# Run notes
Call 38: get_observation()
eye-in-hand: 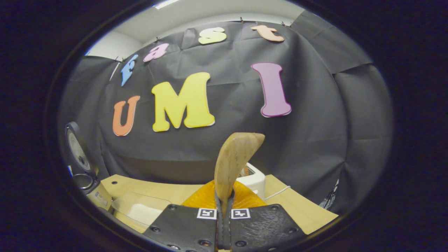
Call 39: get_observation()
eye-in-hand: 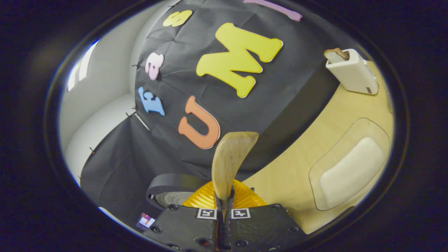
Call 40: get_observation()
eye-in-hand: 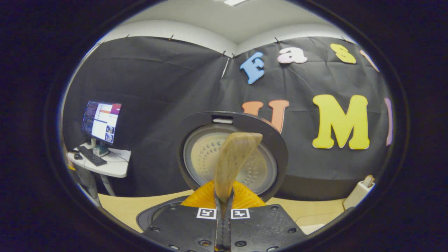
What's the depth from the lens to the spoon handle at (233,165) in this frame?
95 mm
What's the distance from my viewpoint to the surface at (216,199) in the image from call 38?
92 mm
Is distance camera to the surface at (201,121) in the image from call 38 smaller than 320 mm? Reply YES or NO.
NO
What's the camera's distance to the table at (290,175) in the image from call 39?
403 mm
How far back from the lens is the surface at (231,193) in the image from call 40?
103 mm
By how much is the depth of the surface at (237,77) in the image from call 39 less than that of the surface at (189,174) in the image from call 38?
107 mm
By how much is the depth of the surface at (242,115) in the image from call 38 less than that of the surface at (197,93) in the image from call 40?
421 mm
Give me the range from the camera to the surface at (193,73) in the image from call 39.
527 mm
